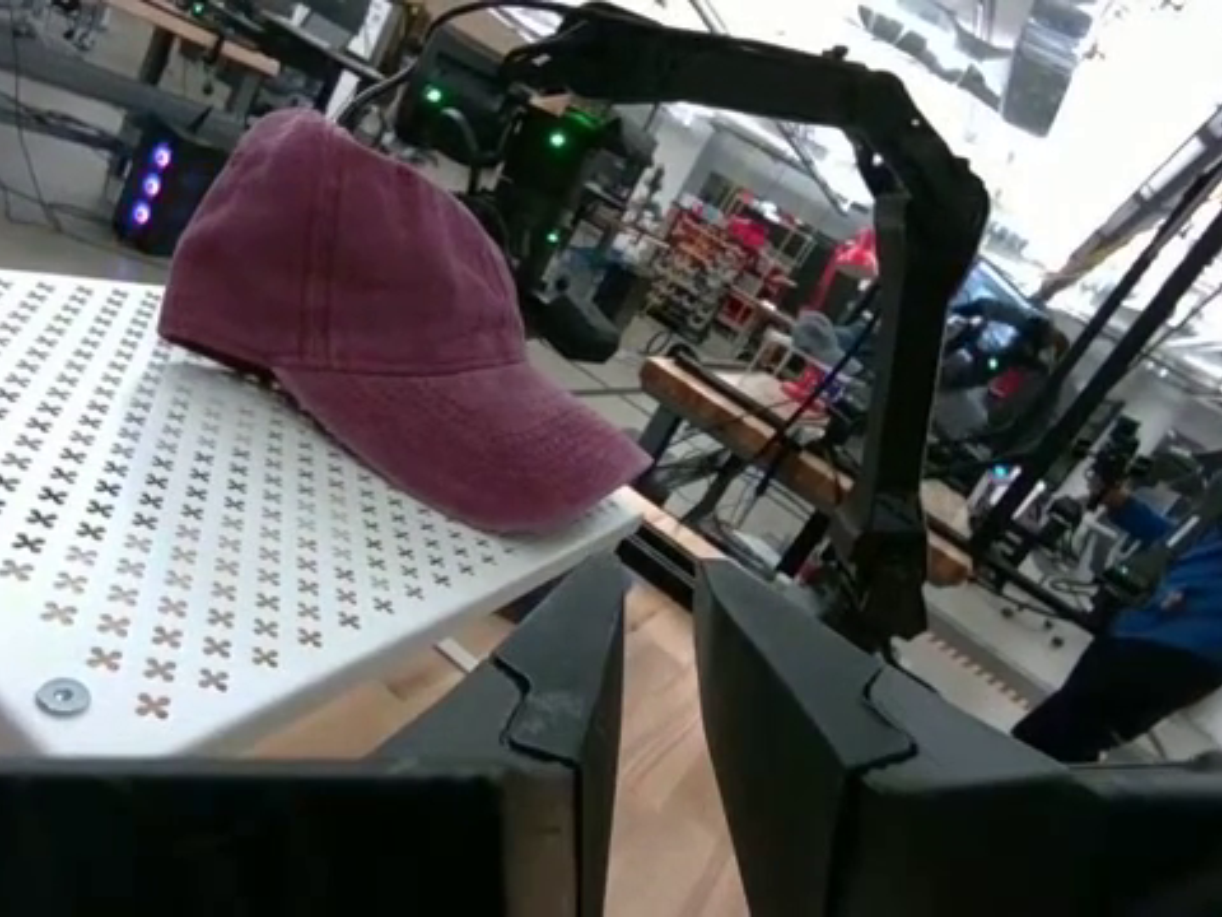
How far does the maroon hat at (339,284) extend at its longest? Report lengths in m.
Approx. 0.203 meters
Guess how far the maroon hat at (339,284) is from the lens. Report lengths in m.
Approx. 0.320 meters
